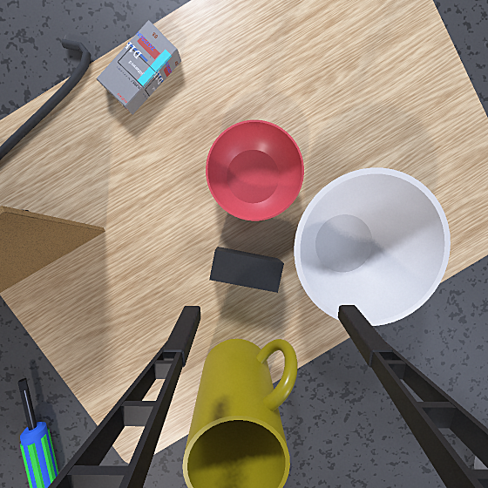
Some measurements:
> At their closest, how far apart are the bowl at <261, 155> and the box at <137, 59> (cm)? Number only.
8.1
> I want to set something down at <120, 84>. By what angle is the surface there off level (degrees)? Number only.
0
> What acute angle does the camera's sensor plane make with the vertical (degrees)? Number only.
84
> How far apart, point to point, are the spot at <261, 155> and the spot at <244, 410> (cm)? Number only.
21.2
